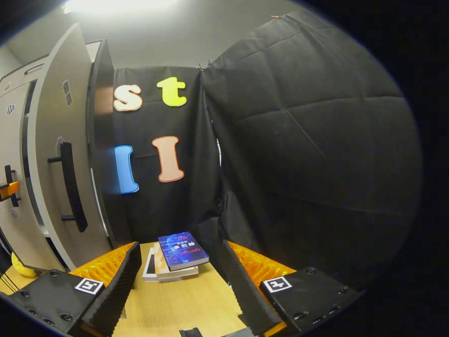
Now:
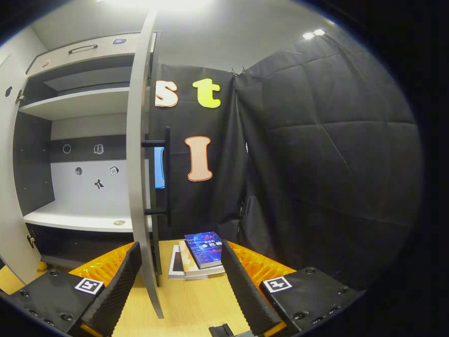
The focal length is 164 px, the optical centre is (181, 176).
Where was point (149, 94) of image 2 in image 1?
[90, 103]
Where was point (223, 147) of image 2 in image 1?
[195, 145]
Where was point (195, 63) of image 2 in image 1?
[163, 63]
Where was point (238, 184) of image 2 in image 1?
[212, 181]
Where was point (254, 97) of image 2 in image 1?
[219, 89]
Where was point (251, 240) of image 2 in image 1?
[233, 238]
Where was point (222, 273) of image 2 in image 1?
[196, 275]
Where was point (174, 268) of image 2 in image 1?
[148, 271]
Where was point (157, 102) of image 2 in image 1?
[120, 107]
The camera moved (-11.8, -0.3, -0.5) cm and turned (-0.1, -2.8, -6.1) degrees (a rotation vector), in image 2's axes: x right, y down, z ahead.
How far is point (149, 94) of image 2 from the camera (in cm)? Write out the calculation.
Same point in image 1: (90, 103)
Lens distortion: too large to triangulate
Depth ≈ 34.6 cm
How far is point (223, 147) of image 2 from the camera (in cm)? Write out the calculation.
Same point in image 1: (195, 145)
Lens distortion: too large to triangulate
Depth ≈ 96.1 cm
